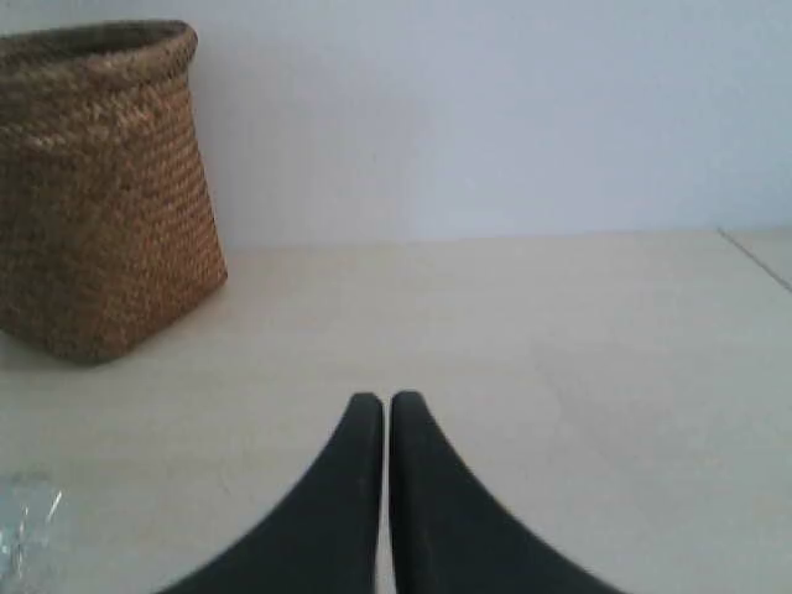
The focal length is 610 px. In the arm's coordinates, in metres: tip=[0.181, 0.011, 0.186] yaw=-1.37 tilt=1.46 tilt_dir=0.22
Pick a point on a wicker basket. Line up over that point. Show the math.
Wicker basket: at (105, 186)
Where the gripper would land: below the image
Error right in the image ≈ -0.208 m
Error up in the image ≈ 0.327 m
Image right, in the arm's axes = (cos(yaw), sin(yaw)) = (cos(-1.37), sin(-1.37)) = (0.199, -0.980)
Image up, in the arm's axes = (-sin(yaw), cos(yaw)) = (0.980, 0.199)
Move = error right × image right + error up × image up = -0.208 × (0.199, -0.980) + 0.327 × (0.980, 0.199) = (0.279, 0.269) m
Target = tip + move = (0.181, 0.011) + (0.279, 0.269) = (0.460, 0.280) m
Distance to move = √(0.279² + 0.269²) = 0.388 m
Already lined up (within 0.02 m)? 0.388 ≥ 0.02, so no
